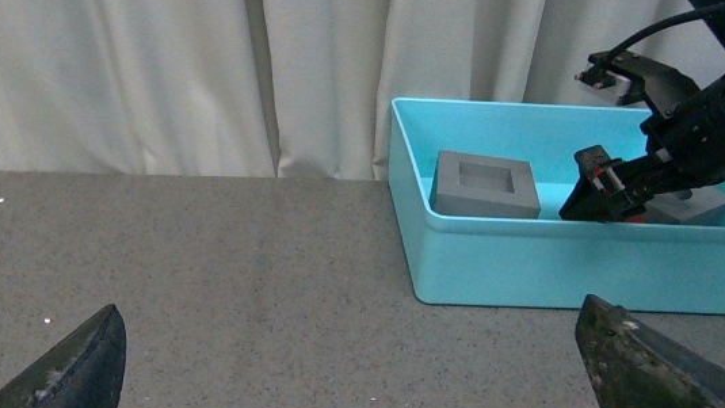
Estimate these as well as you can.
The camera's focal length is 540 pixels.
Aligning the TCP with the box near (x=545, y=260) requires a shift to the right.
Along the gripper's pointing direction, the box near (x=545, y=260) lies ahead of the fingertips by 29.4 centimetres.
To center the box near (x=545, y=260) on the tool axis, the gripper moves 20.1 centimetres right and 18.9 centimetres down.
